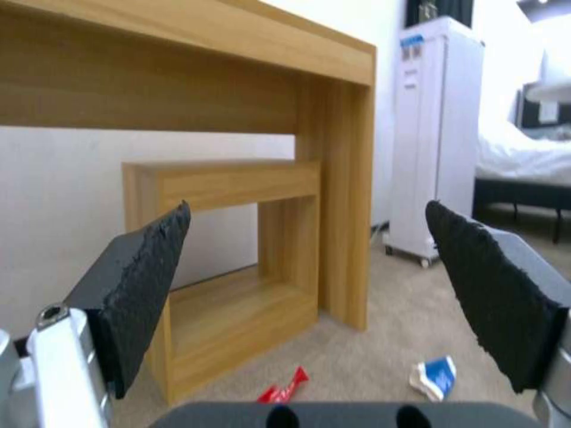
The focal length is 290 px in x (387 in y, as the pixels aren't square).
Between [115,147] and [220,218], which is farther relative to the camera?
[220,218]

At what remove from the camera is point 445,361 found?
83.6 cm

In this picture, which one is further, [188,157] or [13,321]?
[188,157]

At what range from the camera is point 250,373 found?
87.6 centimetres

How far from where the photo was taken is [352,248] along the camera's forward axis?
1072mm

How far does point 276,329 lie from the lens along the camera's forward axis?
39.41 inches

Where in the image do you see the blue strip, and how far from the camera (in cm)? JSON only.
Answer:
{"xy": [411, 41], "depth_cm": 160.0}

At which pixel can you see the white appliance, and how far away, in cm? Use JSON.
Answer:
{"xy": [436, 137], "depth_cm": 153.4}

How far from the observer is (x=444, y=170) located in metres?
1.592

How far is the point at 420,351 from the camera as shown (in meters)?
0.978

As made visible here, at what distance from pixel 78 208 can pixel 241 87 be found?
656mm

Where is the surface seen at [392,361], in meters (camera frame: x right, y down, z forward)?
(0.339, 0.355, 0.928)

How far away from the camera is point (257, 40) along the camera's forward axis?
0.659 m

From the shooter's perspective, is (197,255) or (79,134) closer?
(79,134)

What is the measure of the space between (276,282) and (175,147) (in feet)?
1.960

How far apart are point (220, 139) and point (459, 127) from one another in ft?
4.426

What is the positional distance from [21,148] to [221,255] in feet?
2.546

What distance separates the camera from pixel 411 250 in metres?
1.697

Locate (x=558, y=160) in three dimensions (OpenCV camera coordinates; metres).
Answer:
(1.919, -0.286, 2.029)
